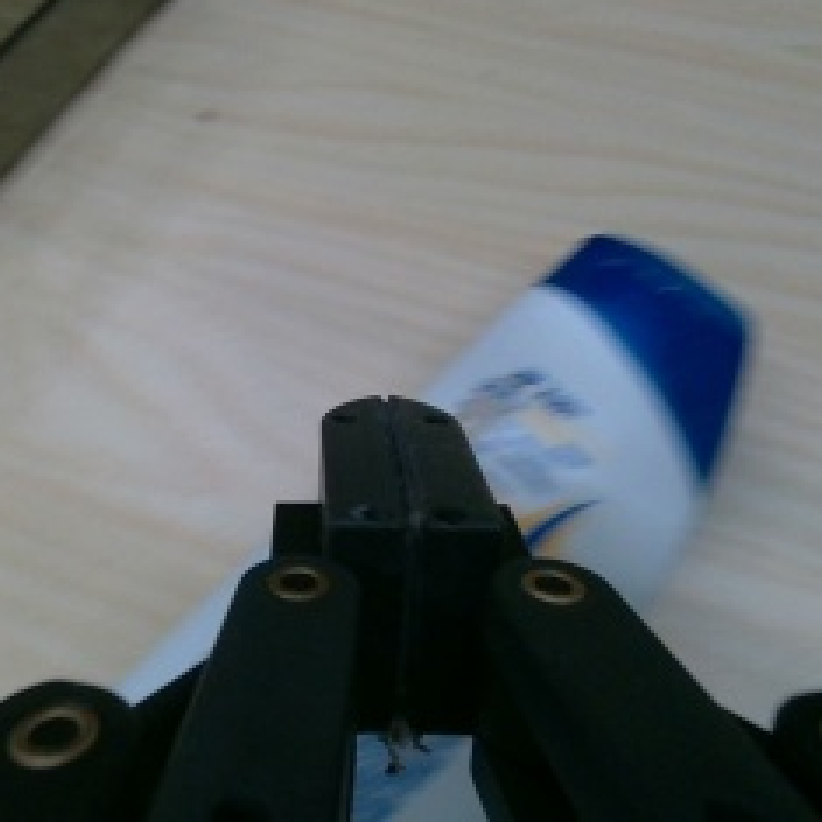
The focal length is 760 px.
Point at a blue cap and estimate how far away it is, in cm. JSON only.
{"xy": [676, 323], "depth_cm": 14.6}
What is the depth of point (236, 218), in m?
0.214
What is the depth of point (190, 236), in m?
0.213
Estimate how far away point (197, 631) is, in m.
0.156
